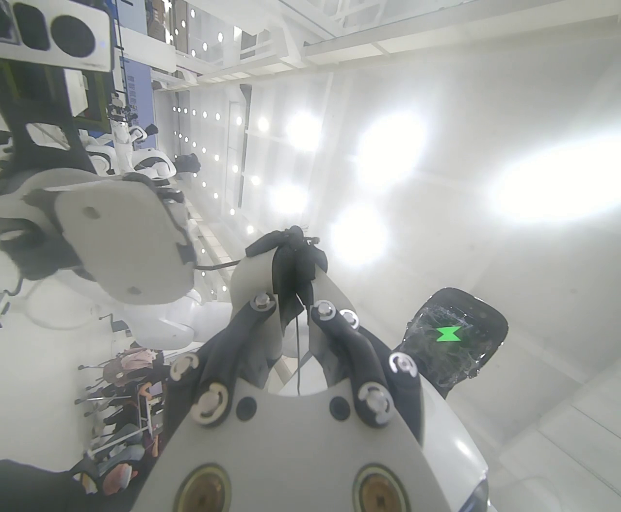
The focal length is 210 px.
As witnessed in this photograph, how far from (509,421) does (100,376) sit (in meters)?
6.667

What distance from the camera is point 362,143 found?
4118 millimetres

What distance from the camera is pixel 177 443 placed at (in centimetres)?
5.5

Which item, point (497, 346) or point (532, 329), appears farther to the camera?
point (532, 329)

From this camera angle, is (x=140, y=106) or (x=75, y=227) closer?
(x=75, y=227)

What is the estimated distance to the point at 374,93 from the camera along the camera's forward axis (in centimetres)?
391.6

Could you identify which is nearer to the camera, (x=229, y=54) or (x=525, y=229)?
(x=525, y=229)

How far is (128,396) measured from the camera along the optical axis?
3.371m

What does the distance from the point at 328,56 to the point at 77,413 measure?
6.930 meters

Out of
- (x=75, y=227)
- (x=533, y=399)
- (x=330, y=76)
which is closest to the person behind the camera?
(x=75, y=227)

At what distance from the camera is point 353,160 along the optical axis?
4.236 meters

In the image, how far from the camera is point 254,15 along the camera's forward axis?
177.72 inches

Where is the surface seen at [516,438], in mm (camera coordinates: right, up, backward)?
(3663, -3092, -3634)

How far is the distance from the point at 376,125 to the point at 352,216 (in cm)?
168.0

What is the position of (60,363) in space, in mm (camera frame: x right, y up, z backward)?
(-2711, -1251, -2466)

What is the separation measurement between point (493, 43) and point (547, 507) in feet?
22.305

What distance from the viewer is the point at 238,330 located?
3.24 inches

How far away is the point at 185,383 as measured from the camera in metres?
0.067

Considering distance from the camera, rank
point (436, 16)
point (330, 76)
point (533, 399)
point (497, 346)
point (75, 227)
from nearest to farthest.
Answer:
point (75, 227) < point (497, 346) < point (436, 16) < point (533, 399) < point (330, 76)

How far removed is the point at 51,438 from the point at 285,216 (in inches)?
188.68

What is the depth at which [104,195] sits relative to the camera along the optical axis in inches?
3.20

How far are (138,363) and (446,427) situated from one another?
458.4 cm

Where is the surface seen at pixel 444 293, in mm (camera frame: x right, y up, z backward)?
(357, -95, -528)
